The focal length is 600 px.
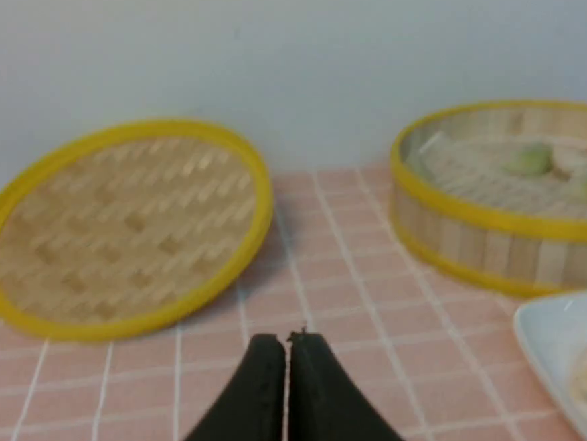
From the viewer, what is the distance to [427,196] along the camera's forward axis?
1.537 feet

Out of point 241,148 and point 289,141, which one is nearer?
point 241,148

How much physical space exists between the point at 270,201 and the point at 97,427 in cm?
21.7

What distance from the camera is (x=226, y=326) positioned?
1.443 feet

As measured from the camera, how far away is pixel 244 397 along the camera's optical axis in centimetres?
8.9

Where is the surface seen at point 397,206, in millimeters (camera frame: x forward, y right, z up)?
(524, 89, 12)

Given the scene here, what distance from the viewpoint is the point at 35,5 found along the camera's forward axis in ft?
1.765

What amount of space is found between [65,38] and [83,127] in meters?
0.088

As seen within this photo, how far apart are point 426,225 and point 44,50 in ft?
1.250

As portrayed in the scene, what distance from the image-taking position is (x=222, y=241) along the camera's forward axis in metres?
0.484

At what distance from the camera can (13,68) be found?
564mm

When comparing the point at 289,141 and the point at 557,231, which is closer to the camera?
the point at 557,231

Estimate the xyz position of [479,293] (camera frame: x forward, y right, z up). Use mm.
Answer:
(462, 141, -55)

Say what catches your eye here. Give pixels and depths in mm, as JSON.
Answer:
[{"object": "basket", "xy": [542, 230], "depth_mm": 418}]

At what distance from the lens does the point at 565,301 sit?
413 millimetres

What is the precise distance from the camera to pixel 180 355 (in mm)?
415

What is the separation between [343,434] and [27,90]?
1.913 ft
